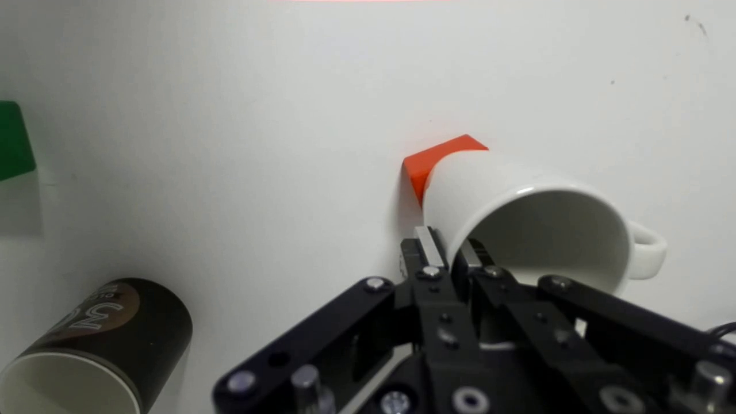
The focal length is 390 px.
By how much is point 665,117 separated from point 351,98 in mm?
222

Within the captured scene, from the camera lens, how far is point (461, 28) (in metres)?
0.26

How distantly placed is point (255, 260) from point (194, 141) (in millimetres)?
103

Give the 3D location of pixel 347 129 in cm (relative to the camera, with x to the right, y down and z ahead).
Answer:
(-1.1, -5.5, 28.1)

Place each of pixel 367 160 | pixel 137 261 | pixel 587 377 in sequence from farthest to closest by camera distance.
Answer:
pixel 137 261 → pixel 367 160 → pixel 587 377

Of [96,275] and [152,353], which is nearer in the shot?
[152,353]

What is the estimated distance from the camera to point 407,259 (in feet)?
0.48

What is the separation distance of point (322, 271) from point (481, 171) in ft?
0.60

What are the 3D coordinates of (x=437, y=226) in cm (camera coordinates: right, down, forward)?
(3.4, 0.9, 17.5)

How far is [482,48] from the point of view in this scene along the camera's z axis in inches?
10.34

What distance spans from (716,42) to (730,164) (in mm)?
91

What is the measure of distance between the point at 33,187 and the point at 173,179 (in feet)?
0.35

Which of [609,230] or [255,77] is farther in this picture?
[255,77]

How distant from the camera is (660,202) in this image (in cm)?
29.9

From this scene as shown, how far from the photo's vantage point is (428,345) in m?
0.09

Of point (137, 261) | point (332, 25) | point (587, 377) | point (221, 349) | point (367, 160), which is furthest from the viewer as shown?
point (221, 349)

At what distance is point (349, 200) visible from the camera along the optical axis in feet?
0.98

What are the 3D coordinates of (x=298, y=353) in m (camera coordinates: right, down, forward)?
(-0.015, 0.034, 0.090)

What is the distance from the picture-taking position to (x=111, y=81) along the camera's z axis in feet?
0.89

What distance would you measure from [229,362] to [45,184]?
0.20 metres

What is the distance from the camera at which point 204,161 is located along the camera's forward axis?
28.9 centimetres

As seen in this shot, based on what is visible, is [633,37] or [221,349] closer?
[633,37]

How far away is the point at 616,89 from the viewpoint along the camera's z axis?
0.27 meters
